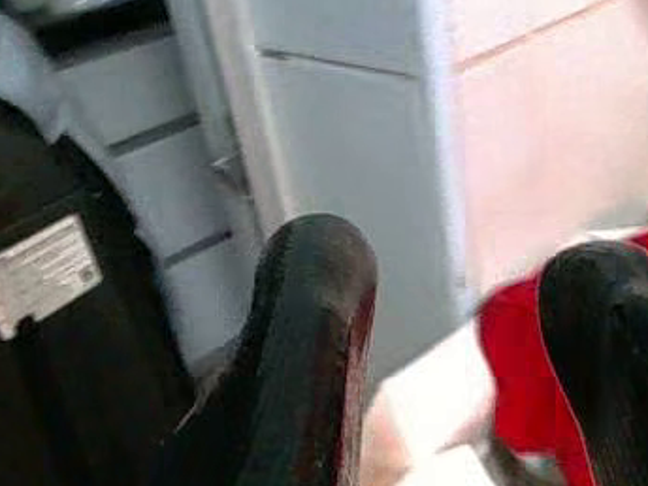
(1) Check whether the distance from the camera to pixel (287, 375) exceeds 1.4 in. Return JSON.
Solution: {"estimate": true}
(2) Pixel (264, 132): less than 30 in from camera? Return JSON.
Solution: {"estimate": true}
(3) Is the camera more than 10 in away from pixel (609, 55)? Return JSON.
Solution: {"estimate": true}
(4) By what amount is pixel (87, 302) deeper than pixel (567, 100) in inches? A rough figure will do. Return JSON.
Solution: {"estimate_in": 5}
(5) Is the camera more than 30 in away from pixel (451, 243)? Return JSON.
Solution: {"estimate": false}
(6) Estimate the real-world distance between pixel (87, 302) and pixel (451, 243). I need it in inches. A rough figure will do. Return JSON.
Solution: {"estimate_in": 10}
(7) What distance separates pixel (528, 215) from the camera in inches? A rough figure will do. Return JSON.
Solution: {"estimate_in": 16}
